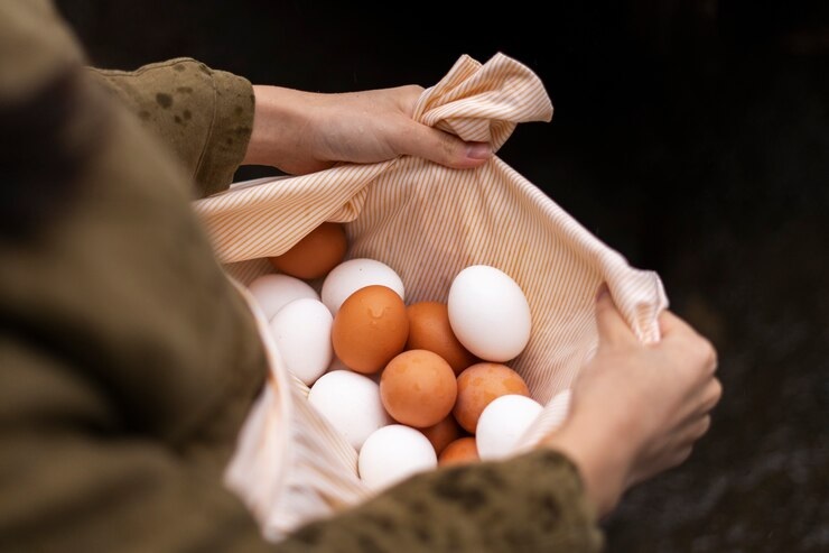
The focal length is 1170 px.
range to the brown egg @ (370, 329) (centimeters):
63.6
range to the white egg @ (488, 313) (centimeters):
63.1
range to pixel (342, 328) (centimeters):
64.4
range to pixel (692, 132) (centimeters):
79.0
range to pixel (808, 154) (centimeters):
77.9
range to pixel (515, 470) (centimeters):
45.2
